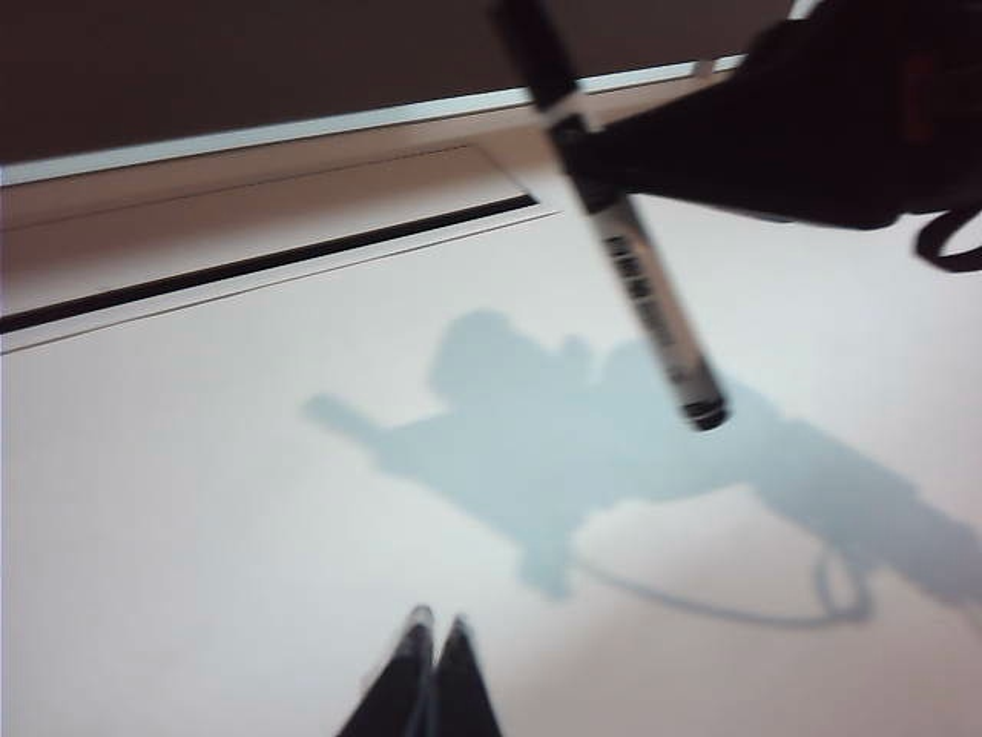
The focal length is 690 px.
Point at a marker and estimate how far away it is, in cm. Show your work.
Pixel: (530, 37)
Opposite edges: (590, 222), (629, 203)
Size in the image = sqrt((629 - 590)^2 + (222 - 203)^2) = 43 px
Real size ≈ 1.2 cm
Depth = focal length * real size / size in the image = 690 * 1.2 / 43 = 19.3 cm
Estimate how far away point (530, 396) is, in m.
0.370
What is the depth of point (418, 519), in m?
0.306
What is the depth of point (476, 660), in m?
0.263
